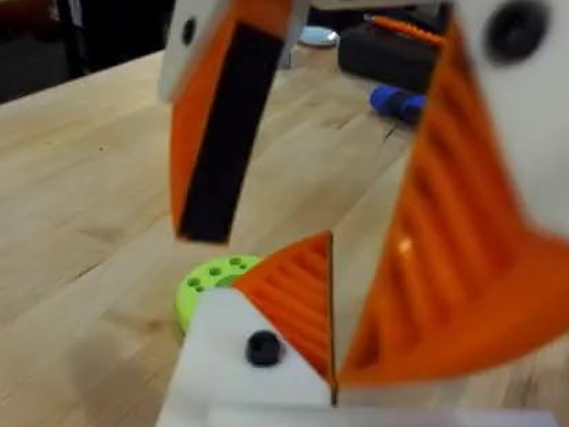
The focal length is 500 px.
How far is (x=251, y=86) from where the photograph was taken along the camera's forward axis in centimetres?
18.0

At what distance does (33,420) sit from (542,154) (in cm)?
32.7

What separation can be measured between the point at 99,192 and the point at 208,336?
41.7 cm

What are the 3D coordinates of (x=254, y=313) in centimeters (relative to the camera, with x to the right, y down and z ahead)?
(-0.8, 2.7, 13.6)

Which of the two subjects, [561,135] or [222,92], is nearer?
[561,135]

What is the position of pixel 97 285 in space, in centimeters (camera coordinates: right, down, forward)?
(-14.5, 5.7, 40.4)

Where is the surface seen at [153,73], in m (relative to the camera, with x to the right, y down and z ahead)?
(-0.193, -0.207, 0.773)

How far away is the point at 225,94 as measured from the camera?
17.6 cm

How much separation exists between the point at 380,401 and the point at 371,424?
24.7cm

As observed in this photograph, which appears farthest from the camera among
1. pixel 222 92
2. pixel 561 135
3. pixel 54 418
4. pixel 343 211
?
pixel 343 211

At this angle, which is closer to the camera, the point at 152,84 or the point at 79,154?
the point at 79,154

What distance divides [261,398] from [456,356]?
4.4 centimetres

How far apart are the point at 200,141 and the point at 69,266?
0.29 meters

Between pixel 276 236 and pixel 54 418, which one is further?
pixel 276 236

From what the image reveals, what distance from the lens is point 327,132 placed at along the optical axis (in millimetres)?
648

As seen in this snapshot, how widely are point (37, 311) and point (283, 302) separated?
0.30 m

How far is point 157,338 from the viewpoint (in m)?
0.36

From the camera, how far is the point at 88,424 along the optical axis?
307mm

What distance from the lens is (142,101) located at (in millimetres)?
689

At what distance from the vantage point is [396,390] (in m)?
0.33

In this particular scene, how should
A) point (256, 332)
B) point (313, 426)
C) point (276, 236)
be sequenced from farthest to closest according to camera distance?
point (276, 236) > point (256, 332) > point (313, 426)

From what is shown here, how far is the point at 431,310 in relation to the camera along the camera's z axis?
10.5cm

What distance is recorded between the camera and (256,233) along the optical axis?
0.47m
